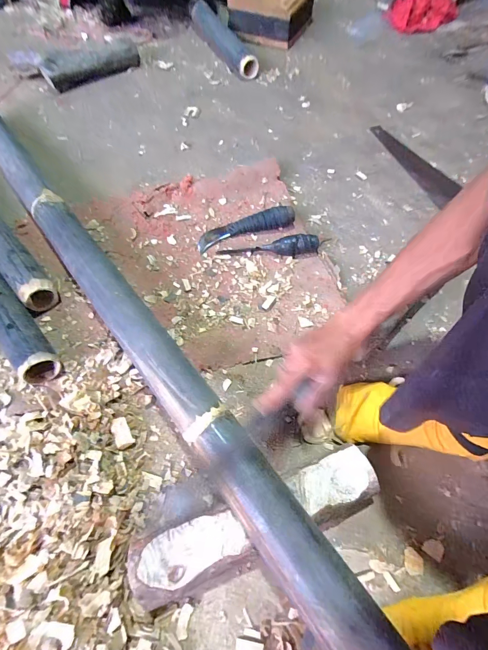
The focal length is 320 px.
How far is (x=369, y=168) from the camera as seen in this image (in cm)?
74.6

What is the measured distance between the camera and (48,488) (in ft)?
1.33

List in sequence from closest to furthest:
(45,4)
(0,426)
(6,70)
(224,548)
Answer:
(224,548) → (0,426) → (6,70) → (45,4)

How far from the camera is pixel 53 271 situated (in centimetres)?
62.3

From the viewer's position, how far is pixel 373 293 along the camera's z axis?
1.302ft

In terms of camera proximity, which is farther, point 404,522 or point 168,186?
point 168,186

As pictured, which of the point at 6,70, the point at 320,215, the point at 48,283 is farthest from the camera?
the point at 6,70

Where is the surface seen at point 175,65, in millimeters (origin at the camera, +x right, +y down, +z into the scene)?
(-221, -837, 1034)

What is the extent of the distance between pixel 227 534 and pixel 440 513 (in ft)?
0.96

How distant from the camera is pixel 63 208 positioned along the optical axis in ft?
2.01

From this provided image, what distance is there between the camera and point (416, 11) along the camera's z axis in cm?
97.1

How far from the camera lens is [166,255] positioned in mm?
637

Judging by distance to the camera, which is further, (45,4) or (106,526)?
(45,4)

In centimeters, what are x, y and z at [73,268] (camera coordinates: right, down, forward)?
(-28.6, -9.5, 54.0)

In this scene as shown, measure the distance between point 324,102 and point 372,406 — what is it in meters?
0.86

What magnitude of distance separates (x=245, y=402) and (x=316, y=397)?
0.14 metres

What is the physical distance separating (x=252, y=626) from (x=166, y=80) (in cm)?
130.5

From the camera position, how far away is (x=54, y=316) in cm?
56.8

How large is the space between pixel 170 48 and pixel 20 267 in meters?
0.97

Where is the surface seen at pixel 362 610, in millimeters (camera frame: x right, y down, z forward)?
(110, 265, 297)

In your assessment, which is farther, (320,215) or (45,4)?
(45,4)

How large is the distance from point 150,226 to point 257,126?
436 mm

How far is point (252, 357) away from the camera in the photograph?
53.4 cm
